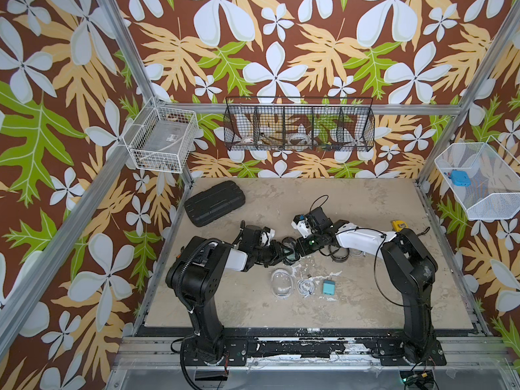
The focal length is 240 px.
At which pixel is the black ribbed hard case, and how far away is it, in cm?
(227, 195), 109.8 cm
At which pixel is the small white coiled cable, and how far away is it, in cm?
(306, 287), 89.1 cm
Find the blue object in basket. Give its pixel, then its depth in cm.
(458, 177), 87.2 cm
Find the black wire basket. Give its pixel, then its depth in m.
(286, 124), 0.998 m
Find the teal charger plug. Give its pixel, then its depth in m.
(329, 287), 0.873 m
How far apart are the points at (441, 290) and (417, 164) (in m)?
0.607
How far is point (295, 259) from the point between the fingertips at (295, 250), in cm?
3.4
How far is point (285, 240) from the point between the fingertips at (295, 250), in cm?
5.5
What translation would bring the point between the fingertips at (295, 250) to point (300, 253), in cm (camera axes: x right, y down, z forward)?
1.9, -0.9, -9.6
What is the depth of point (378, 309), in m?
0.846
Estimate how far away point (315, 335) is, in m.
0.805
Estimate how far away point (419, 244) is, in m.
0.557
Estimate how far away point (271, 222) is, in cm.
108.8
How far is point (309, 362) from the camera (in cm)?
74.5
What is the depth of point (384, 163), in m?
1.196
